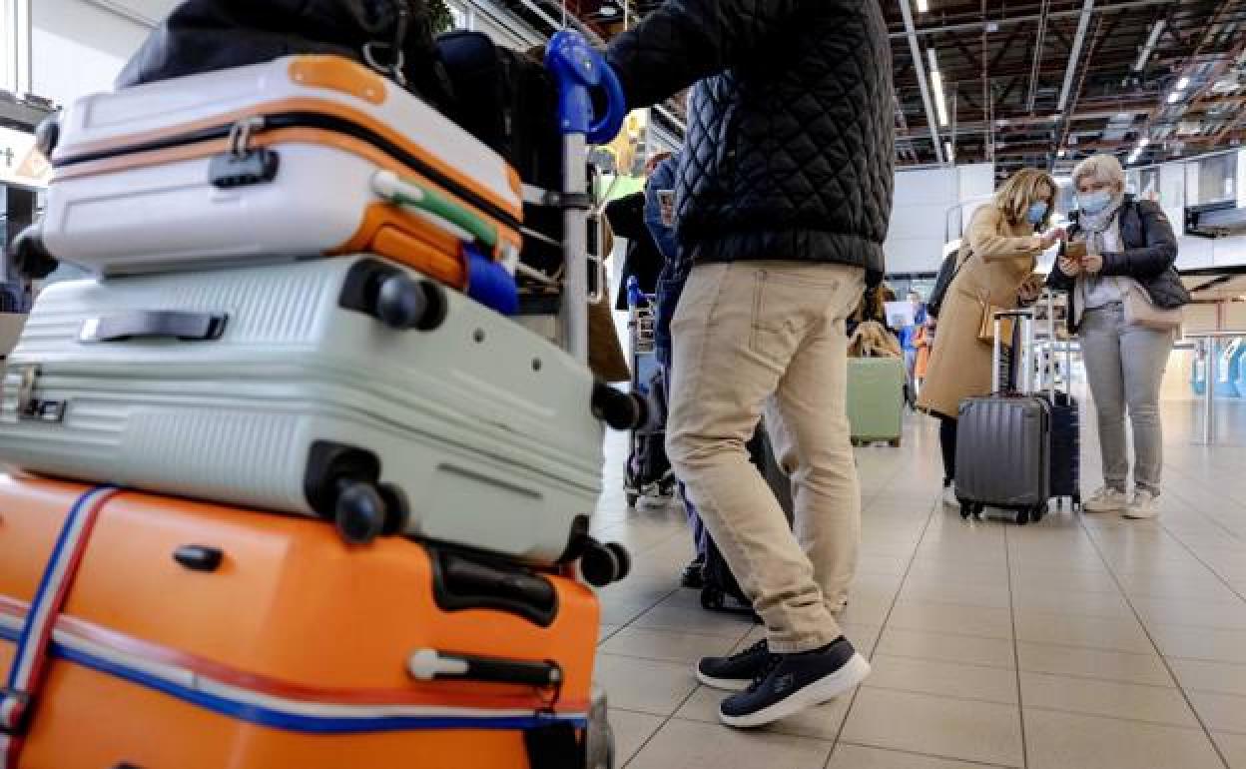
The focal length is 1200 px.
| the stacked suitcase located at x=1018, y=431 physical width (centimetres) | 47 |
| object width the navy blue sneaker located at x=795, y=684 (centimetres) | 11 |
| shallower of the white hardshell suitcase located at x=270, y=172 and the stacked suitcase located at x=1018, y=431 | white hardshell suitcase |
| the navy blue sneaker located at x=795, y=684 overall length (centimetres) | 28 |
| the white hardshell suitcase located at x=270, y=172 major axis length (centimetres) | 60 |
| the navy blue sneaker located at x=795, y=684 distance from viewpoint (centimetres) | 218 |
